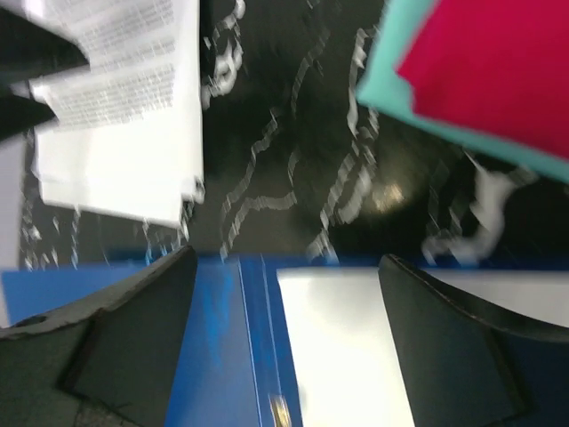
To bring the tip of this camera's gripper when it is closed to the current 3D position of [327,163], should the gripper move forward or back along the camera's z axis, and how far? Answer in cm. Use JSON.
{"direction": "forward", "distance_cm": 2.0}

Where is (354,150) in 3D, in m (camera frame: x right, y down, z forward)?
(0.031, -0.031, 0.161)

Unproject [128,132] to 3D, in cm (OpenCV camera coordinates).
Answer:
(-11.4, -6.0, 24.7)

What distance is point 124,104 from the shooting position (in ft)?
0.806

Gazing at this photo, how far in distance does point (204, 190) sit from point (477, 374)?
0.586 ft

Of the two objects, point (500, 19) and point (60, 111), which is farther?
point (60, 111)

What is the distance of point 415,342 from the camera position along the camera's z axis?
107 millimetres

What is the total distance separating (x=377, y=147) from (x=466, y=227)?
5.0 centimetres

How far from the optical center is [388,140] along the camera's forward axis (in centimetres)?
15.2

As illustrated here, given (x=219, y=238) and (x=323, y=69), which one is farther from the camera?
(x=219, y=238)

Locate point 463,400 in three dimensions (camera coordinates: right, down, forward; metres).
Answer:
(0.040, 0.042, 0.078)

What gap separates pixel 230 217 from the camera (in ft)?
0.682

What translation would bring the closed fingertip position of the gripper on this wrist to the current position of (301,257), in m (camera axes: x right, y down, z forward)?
(0.009, 0.002, 0.034)

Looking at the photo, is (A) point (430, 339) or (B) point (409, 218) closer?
(A) point (430, 339)

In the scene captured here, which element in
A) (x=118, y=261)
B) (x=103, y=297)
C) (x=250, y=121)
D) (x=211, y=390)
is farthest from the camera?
(x=118, y=261)

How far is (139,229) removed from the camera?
259 mm

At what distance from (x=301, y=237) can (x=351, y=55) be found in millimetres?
90

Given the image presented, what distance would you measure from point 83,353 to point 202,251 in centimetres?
15.5

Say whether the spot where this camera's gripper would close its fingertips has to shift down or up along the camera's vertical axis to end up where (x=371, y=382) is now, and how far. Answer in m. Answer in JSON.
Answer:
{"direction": "down", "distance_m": 0.060}

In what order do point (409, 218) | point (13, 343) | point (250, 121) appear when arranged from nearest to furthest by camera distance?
1. point (13, 343)
2. point (409, 218)
3. point (250, 121)

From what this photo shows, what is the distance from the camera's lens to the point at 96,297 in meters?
0.092

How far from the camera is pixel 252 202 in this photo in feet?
0.648

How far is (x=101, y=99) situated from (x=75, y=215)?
11.2 cm

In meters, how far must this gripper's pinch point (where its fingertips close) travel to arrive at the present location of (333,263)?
0.035

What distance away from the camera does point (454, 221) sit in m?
0.141

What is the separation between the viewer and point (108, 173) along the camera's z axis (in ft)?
0.875

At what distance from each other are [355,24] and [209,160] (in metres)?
0.110
